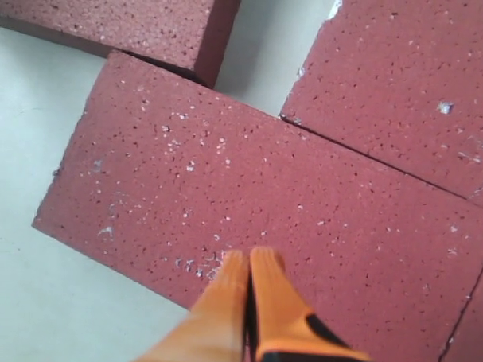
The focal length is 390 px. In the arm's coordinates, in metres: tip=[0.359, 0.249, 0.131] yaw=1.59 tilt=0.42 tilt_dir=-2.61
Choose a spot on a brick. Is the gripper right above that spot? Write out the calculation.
Brick: at (177, 175)
Where the gripper would land: (286, 232)
Offset right in the picture ~ -0.063 m
Offset up in the picture ~ 0.030 m
Picture right, in the arm's axes = (cos(yaw), sin(yaw)) = (cos(1.59), sin(1.59)) = (-0.019, 1.000)
Picture up, in the arm's axes = (-sin(yaw), cos(yaw)) = (-1.000, -0.019)
Move = offset right * picture right + offset up * picture up = -0.063 * (-0.019, 1.000) + 0.030 * (-1.000, -0.019) = (-0.029, -0.064) m
Goal = tip + move = (0.359, 0.249) + (-0.029, -0.064) = (0.330, 0.185) m
Length of the move = sqrt((-0.029)**2 + (-0.064)**2) = 0.070 m
Lined up (within 0.02 m)? 0.070 >= 0.02, so no
